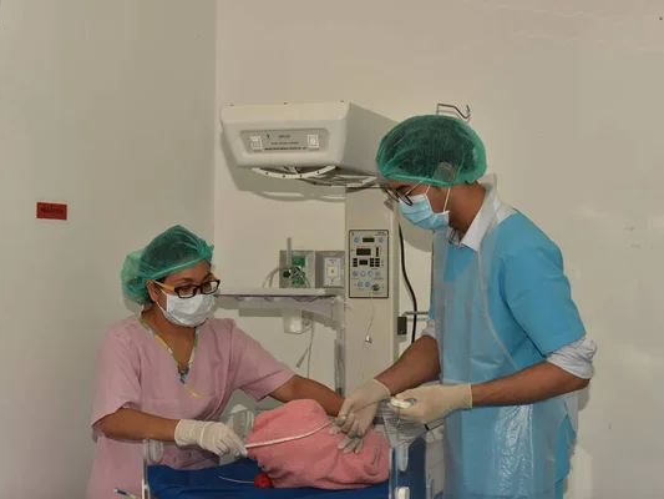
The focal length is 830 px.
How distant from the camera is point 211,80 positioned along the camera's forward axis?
3.29 metres

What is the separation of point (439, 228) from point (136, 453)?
962mm

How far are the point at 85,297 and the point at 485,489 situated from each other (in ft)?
4.31

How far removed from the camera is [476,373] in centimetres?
187

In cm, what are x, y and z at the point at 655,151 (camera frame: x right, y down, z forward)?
(109, -33, 280)

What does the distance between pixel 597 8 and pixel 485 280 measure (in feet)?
4.91

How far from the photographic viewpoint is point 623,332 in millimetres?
2830

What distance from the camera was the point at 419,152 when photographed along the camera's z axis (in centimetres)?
187

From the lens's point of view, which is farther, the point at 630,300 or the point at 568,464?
the point at 630,300

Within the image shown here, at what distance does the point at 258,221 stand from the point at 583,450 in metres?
1.47

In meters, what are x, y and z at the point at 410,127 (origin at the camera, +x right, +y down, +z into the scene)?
(0.18, -0.28, 1.91)

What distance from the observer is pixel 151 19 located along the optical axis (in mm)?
2890

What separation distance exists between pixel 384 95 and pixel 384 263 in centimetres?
78

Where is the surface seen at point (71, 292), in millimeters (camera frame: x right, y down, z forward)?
(-756, 125, 2403)

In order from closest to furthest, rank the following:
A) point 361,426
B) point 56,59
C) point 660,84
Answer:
point 361,426
point 56,59
point 660,84

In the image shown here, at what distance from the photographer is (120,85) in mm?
2675

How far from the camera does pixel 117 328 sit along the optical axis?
87.3 inches

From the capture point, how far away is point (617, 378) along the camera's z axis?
9.33 feet

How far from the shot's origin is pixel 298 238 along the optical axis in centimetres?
323

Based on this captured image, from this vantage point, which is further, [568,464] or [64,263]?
[64,263]

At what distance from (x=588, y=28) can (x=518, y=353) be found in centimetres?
151

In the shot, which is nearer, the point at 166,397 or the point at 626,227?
the point at 166,397

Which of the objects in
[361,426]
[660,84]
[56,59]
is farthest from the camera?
[660,84]
